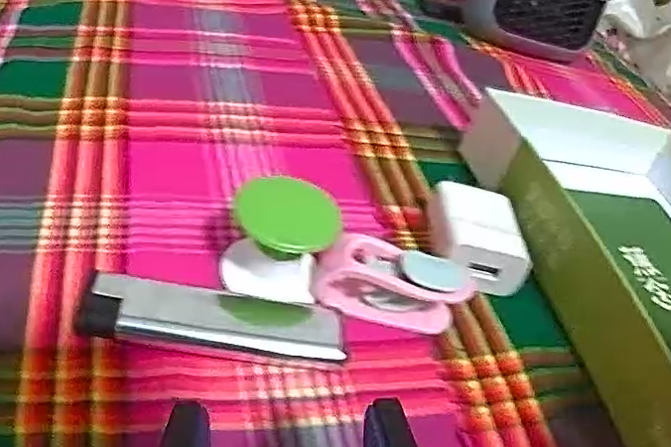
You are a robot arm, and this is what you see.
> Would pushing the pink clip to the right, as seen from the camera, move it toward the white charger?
Yes.
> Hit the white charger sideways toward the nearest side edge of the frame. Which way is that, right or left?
Right.
